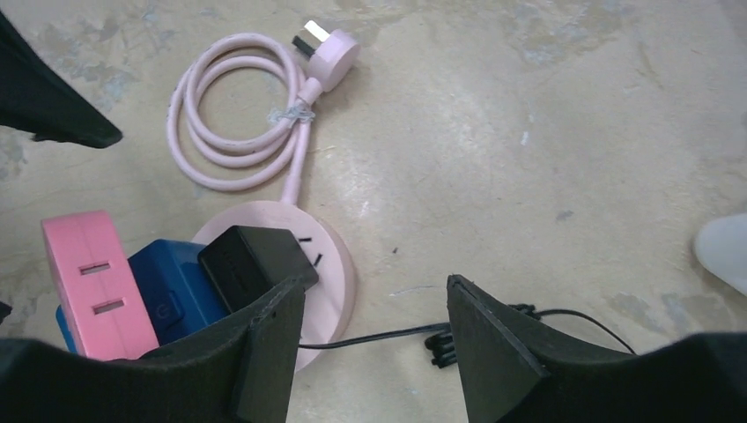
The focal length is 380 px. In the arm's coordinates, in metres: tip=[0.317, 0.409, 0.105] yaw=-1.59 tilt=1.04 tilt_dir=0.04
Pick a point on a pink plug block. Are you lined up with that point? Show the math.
Pink plug block: pixel (105, 312)
Spot straight below the gripper: (392, 292)
Error right in the picture: about -0.071 m
Error up in the picture: about -0.010 m
Picture right, in the arm's axes = (cos(yaw), sin(yaw)) = (cos(-1.59), sin(-1.59)) = (-0.019, -1.000)
Picture up, in the arm's axes = (-sin(yaw), cos(yaw)) = (1.000, -0.019)
Move = error right * picture right + error up * picture up = -0.071 * (-0.019, -1.000) + (-0.010) * (1.000, -0.019) = (-0.009, 0.071) m
Target = tip + move = (0.317, 0.409) + (-0.009, 0.071) = (0.308, 0.480) m
Length of the move = sqrt((-0.009)^2 + 0.071^2) = 0.072 m
Lined up (within 0.02 m)? 0.072 >= 0.02, so no
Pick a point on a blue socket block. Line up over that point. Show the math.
Blue socket block: pixel (180, 299)
Spot straight below the gripper: (392, 292)
Error right in the picture: about -0.071 m
Error up in the picture: about -0.005 m
Picture right, in the arm's axes = (cos(yaw), sin(yaw)) = (cos(-1.59), sin(-1.59)) = (-0.019, -1.000)
Picture up, in the arm's axes = (-sin(yaw), cos(yaw)) = (1.000, -0.019)
Move = error right * picture right + error up * picture up = -0.071 * (-0.019, -1.000) + (-0.005) * (1.000, -0.019) = (-0.004, 0.071) m
Target = tip + move = (0.317, 0.409) + (-0.004, 0.071) = (0.313, 0.480) m
Length of the move = sqrt((-0.004)^2 + 0.071^2) = 0.071 m
Lined up to begin with (within 0.02 m)? 0.071 >= 0.02, so no
